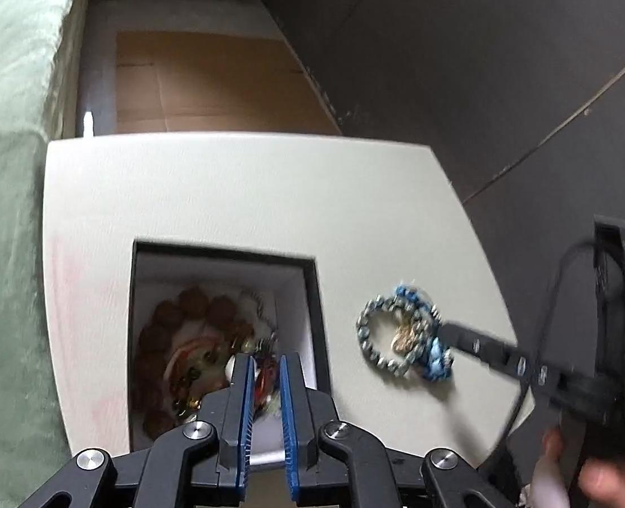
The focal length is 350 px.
How much distance separates the camera from the white square table @ column 240, row 198 (millimetres)? Leave out the unit.
Answer:
269
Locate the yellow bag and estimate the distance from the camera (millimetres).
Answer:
No yellow bag visible
Taking depth into account, what's the distance between pixel column 229, row 310 and pixel column 107, row 403 (millimetres)? Leave out the unit.
Answer:
95
closer to camera: pixel column 68, row 357 or pixel column 276, row 77?
Answer:
pixel column 68, row 357
